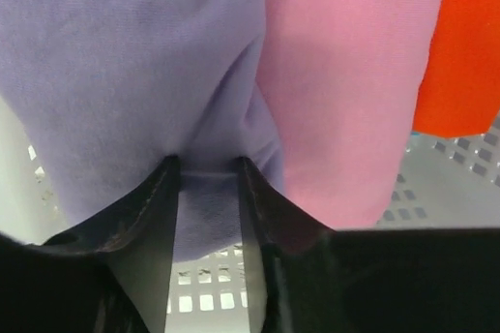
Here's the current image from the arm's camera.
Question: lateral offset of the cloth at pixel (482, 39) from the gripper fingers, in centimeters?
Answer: right by 12.4 cm

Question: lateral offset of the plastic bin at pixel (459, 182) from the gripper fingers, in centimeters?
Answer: right by 15.6 cm

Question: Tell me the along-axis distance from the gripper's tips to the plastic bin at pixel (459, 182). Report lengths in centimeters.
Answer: 3.9 cm

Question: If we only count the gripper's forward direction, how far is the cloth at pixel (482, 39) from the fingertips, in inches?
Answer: 2.1 in

